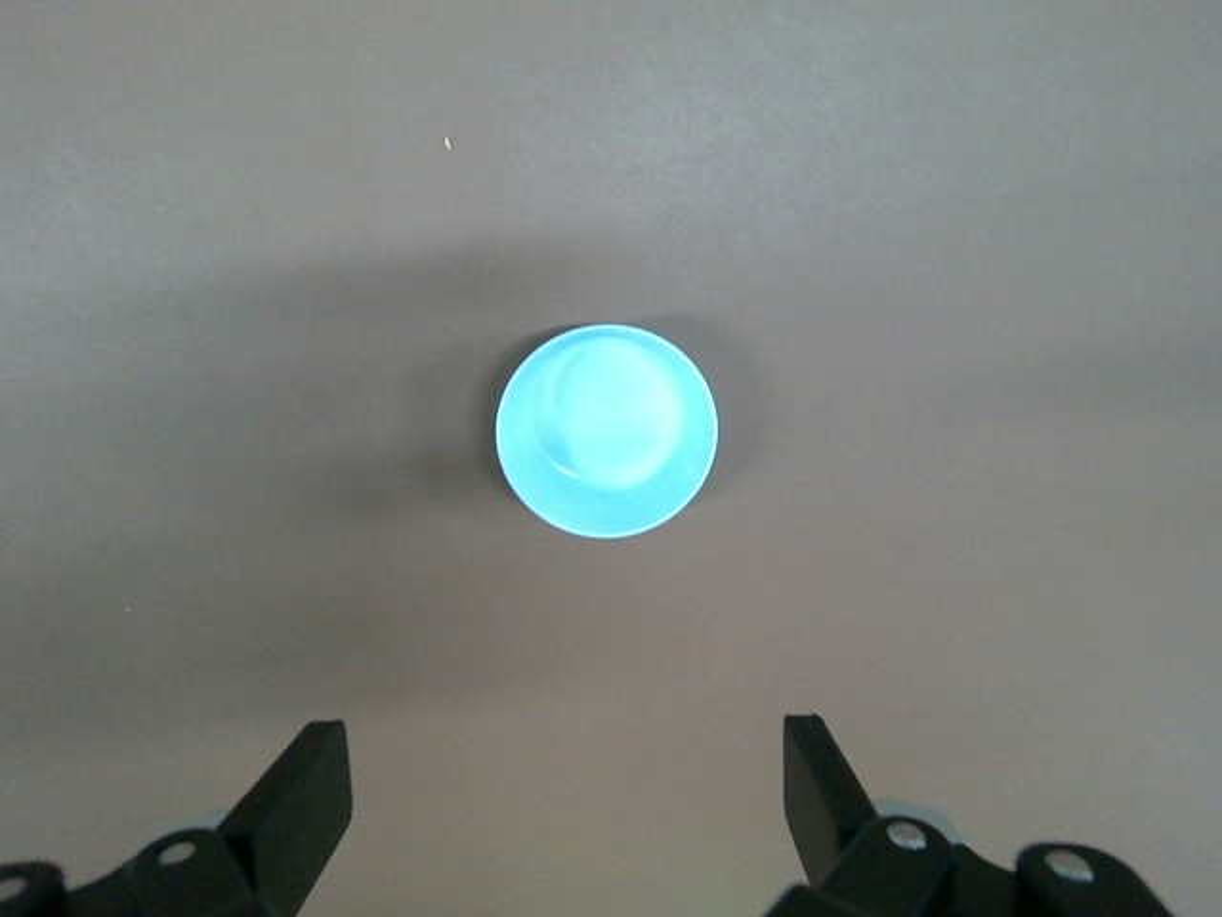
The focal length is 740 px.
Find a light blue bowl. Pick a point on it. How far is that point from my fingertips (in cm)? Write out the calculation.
Where the fingertips would meet: pixel (567, 730), depth ≈ 16.4 cm
Light blue bowl: pixel (608, 415), depth ≈ 42.7 cm
Forward = object depth − fingertip depth = 42.7 − 16.4 = 26.3 cm
Right of the fingertips ≈ 0.6 cm
Down from the fingertips ≈ -8.6 cm
Distance = √(forward² + right² + down²) = √(26.3² + 0.6² + (-8.6)²) = 27.7 cm
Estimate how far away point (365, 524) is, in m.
0.459
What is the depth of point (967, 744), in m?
0.521
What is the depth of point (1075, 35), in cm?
37.6
